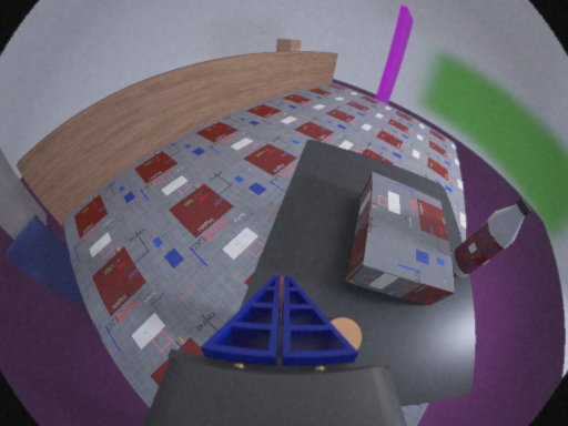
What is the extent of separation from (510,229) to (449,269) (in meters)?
0.124

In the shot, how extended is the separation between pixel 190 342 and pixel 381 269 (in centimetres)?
23.7

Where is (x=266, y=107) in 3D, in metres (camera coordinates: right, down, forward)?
(-0.054, -0.335, 0.576)

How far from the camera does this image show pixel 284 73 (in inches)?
23.70

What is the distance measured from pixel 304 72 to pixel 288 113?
0.310 meters

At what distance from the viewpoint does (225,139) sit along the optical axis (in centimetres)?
43.8

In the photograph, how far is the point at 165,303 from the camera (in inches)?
8.17

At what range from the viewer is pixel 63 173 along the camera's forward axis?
0.217 metres

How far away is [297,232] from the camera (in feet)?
0.969

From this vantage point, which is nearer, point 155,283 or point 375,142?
point 155,283

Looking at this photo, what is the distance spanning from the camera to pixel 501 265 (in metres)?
1.120

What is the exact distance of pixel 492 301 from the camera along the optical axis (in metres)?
0.906

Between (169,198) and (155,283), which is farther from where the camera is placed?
(169,198)

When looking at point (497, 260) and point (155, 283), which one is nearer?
point (155, 283)

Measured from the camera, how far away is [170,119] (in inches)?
15.22

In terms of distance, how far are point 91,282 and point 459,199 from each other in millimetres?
818

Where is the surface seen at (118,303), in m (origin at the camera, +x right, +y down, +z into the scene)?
(-0.228, 0.124, 0.191)
